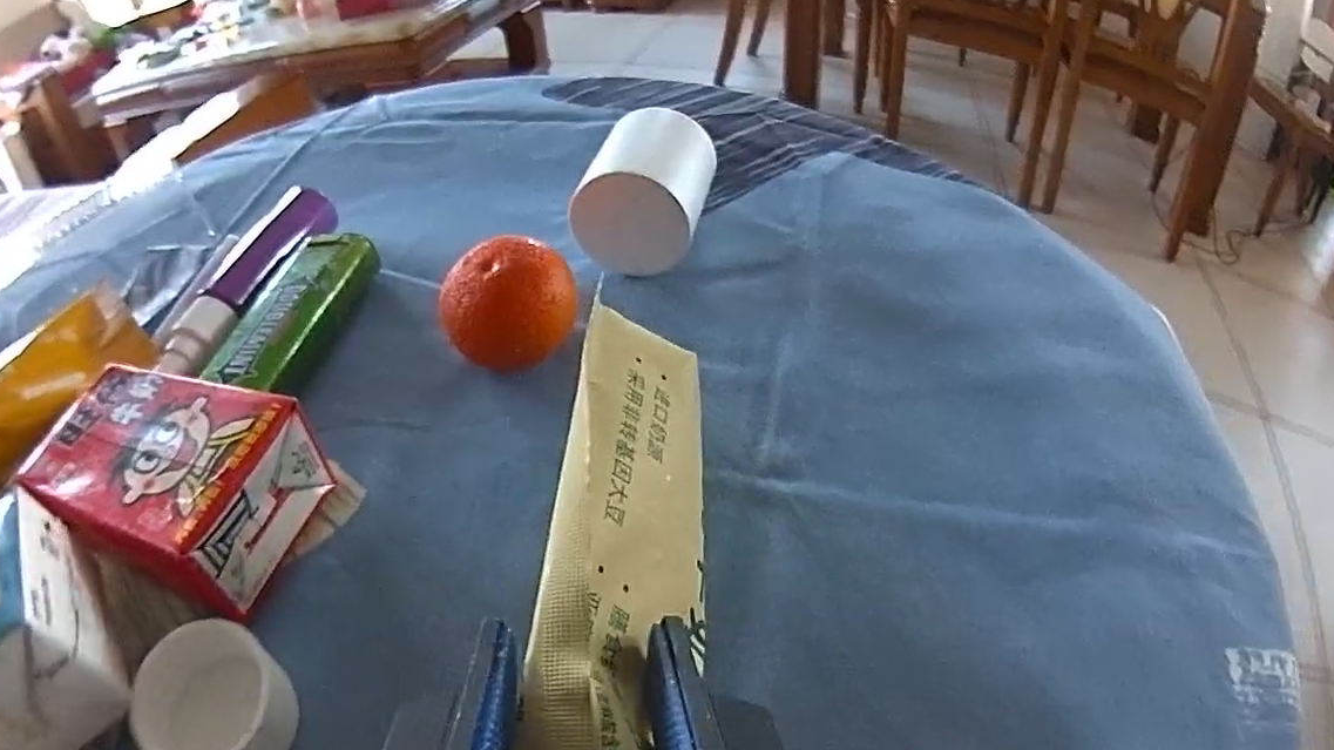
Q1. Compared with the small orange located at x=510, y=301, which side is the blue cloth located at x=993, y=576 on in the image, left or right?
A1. right

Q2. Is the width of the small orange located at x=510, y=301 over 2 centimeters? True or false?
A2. true

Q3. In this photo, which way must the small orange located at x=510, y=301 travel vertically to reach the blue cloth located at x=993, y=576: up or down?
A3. down

